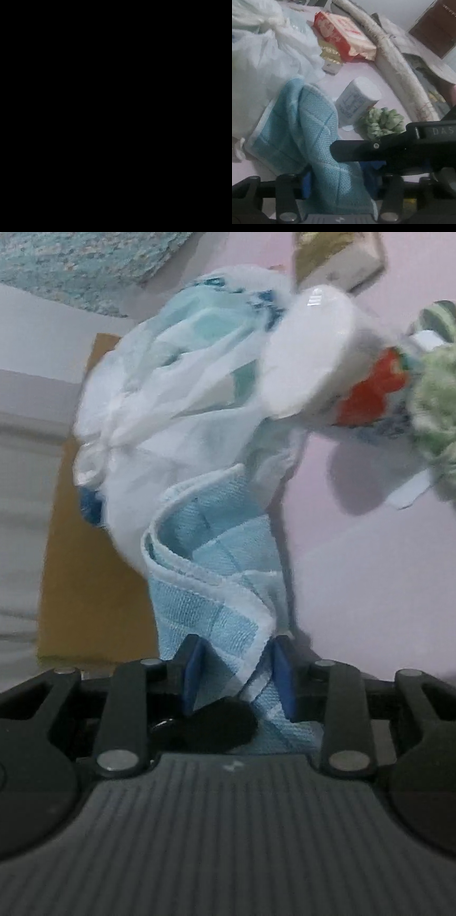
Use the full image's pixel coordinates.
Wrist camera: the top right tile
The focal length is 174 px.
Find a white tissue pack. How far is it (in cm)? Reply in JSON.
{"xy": [358, 101], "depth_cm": 22.4}
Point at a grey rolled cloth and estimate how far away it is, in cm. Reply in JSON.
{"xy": [395, 57], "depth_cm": 39.3}
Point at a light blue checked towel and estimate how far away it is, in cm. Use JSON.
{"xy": [310, 131], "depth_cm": 13.0}
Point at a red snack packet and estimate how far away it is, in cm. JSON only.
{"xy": [340, 32], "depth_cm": 35.5}
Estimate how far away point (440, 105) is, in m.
0.510
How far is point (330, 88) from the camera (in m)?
0.290
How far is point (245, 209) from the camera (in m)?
0.061
